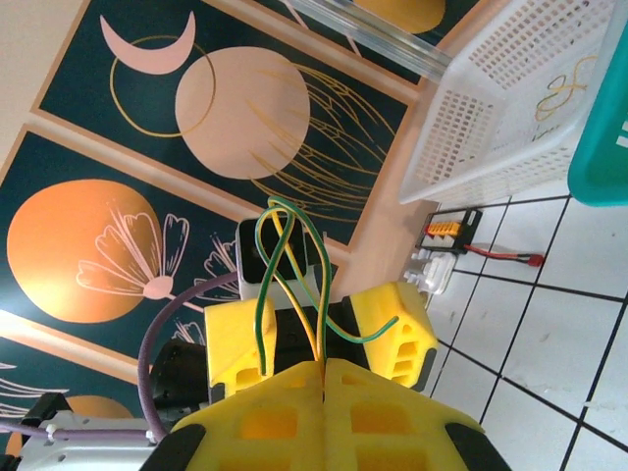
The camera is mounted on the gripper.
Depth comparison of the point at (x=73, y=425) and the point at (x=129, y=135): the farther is the point at (x=129, y=135).
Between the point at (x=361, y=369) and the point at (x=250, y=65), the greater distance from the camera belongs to the point at (x=250, y=65).
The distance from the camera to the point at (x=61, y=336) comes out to 68.9 centimetres.
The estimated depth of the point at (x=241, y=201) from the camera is 73.3 centimetres.
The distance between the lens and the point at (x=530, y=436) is 33.0 centimetres.
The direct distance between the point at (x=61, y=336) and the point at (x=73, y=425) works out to 41.3 centimetres.
